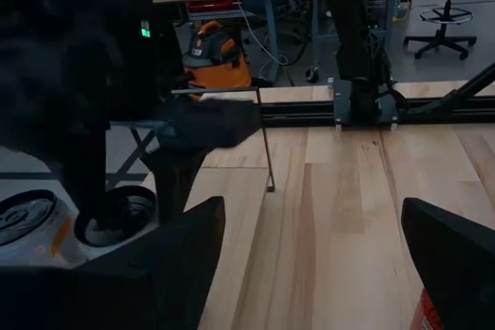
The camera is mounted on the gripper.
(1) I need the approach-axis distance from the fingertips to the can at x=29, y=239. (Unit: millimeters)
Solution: 79 mm
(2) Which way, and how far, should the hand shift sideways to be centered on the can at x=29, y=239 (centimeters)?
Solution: left 18.8 cm
